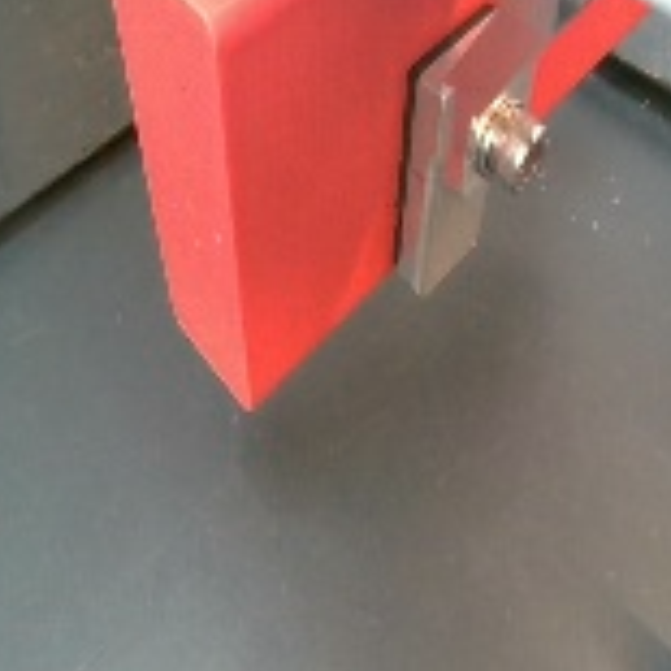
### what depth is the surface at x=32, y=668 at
15.4 centimetres

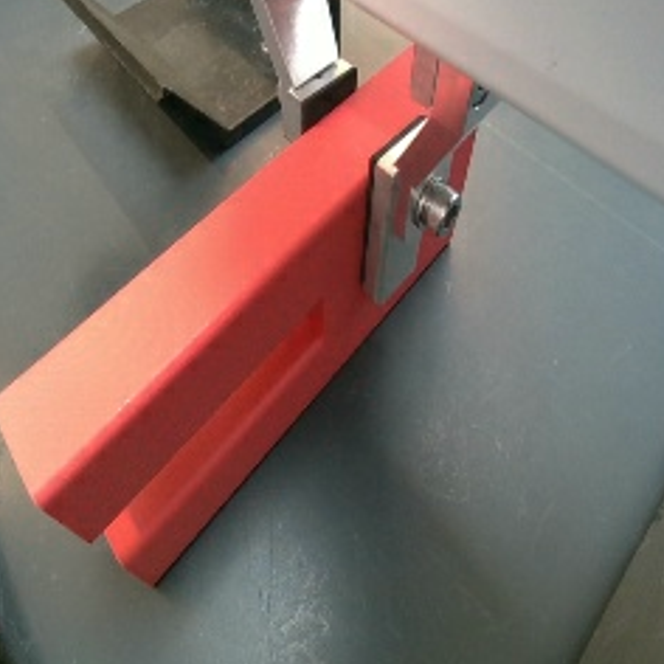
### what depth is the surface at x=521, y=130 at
22.2 centimetres

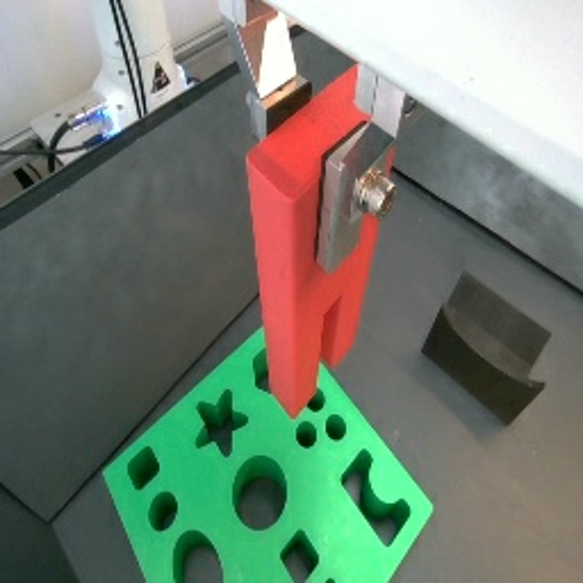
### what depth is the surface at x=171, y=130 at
44.1 centimetres

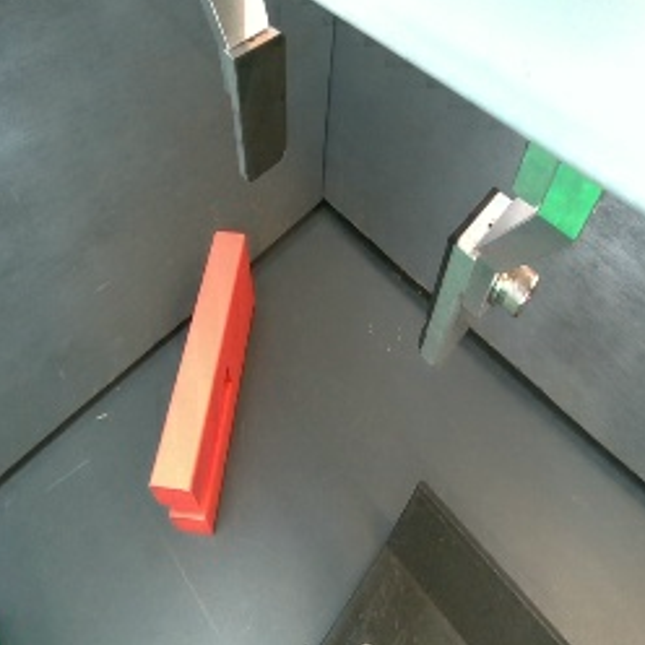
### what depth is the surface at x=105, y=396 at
31.3 centimetres

